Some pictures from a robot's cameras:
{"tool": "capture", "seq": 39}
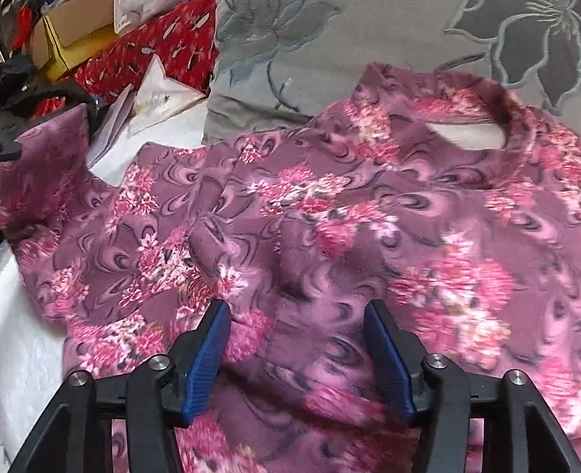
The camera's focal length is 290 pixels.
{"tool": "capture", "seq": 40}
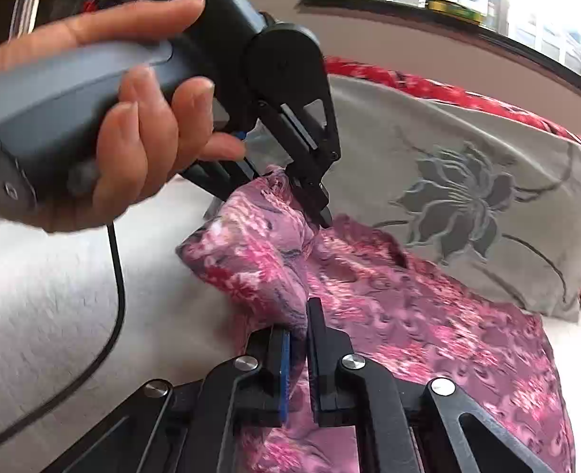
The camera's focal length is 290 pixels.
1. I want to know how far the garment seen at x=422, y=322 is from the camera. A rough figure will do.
27 cm.
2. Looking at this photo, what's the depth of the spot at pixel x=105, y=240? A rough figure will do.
34 cm.
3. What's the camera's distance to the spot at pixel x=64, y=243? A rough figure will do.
31 cm.
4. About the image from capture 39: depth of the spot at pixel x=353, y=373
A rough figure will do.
10 cm.
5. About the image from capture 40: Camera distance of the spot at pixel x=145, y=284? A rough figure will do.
29 cm.
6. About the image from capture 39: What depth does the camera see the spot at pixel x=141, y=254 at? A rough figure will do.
18 cm.
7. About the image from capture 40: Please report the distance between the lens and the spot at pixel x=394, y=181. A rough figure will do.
36 cm.
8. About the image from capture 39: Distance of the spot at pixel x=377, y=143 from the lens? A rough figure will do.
18 cm.
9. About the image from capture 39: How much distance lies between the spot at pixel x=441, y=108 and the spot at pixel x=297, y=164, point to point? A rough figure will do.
11 cm.
